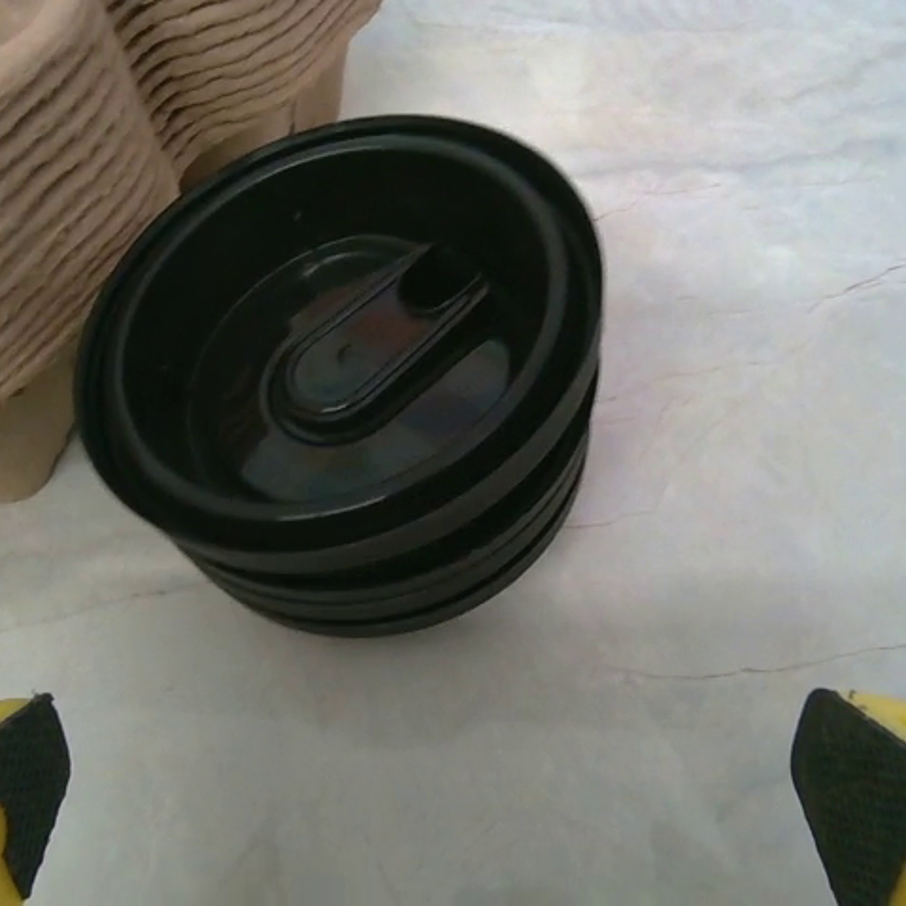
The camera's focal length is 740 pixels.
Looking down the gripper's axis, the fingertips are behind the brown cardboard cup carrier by 59 millimetres.
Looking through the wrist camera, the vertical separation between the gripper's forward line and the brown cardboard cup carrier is 66 millimetres up.
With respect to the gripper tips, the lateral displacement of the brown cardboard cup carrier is 67 millimetres to the left.
